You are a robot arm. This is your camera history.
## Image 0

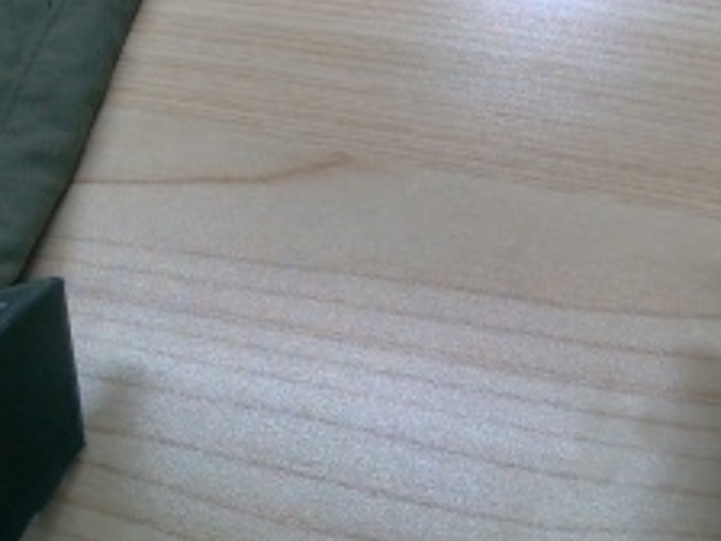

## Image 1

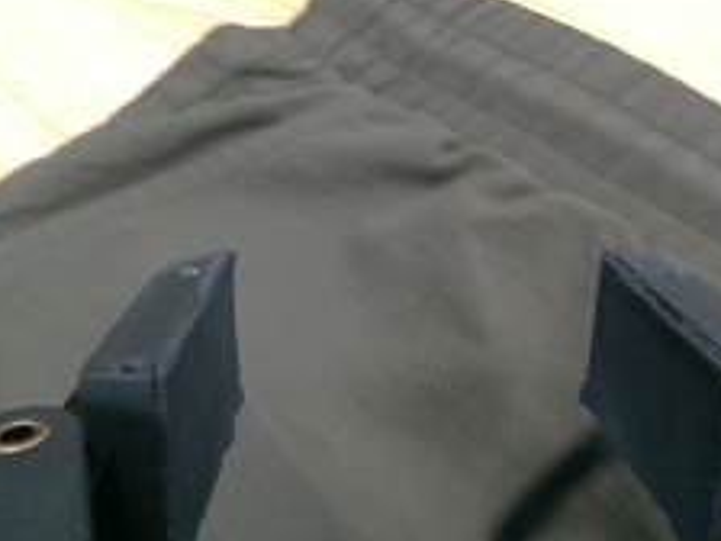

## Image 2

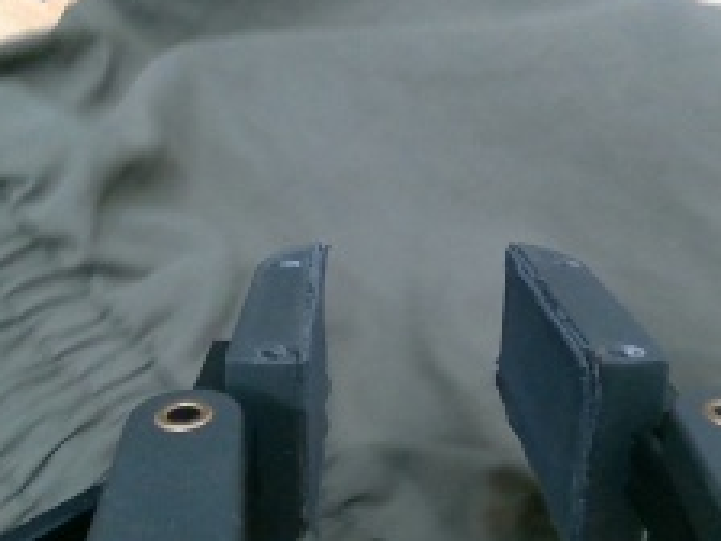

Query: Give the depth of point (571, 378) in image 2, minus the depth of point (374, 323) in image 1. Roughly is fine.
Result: -0.08m
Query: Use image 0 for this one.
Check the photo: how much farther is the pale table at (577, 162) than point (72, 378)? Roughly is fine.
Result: ~0.03m
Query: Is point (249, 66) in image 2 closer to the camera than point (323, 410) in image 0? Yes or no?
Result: no
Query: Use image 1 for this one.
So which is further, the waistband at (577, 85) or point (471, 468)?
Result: the waistband at (577, 85)
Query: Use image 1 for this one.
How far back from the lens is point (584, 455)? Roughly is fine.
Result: ~0.13m
